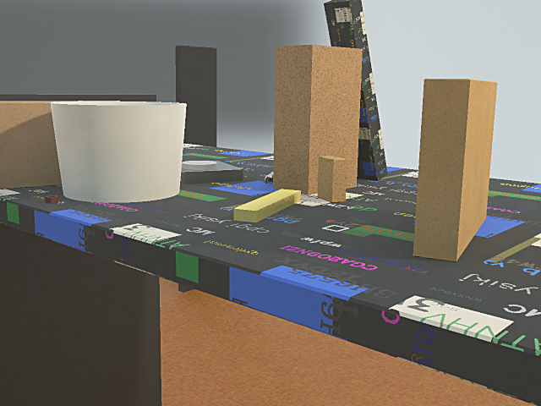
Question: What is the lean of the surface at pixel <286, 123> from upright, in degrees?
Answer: 0 degrees

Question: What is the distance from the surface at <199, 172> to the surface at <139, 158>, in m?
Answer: 0.15 m

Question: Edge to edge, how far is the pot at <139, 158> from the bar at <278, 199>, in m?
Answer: 0.12 m

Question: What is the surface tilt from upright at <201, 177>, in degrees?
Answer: 0 degrees

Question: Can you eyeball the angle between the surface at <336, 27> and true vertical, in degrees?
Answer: 19 degrees

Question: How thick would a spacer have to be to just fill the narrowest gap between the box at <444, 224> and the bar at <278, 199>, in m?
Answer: 0.16 m

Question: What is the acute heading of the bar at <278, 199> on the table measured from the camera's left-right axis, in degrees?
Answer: 68 degrees

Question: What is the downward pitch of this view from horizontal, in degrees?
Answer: 11 degrees

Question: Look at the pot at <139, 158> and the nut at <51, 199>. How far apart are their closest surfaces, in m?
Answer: 0.02 m

